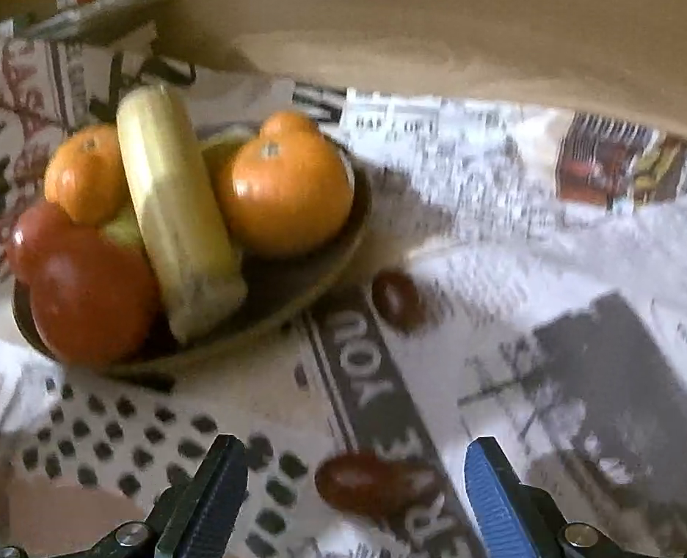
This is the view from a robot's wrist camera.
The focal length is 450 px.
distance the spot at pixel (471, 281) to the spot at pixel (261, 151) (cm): 10.7
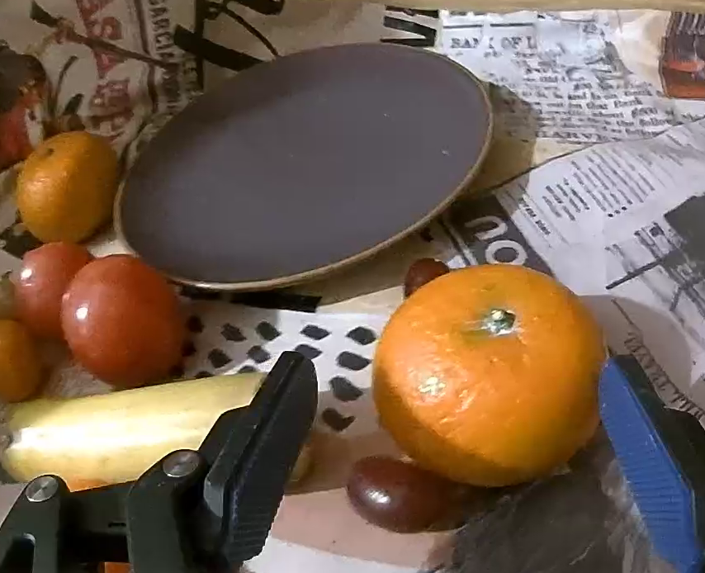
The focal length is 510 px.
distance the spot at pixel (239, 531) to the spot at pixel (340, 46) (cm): 29.8
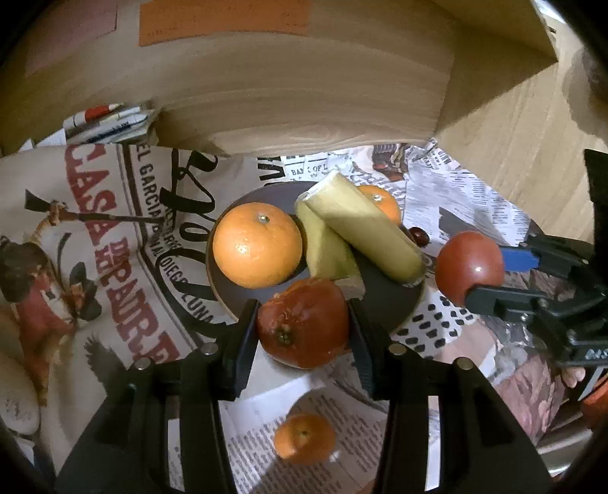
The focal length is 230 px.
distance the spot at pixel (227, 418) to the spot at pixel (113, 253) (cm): 16.7
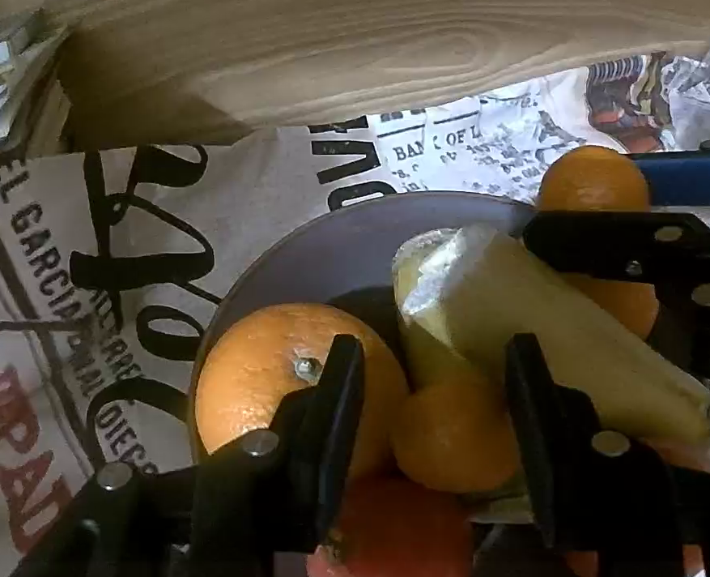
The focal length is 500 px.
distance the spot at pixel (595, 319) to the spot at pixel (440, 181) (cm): 18.1
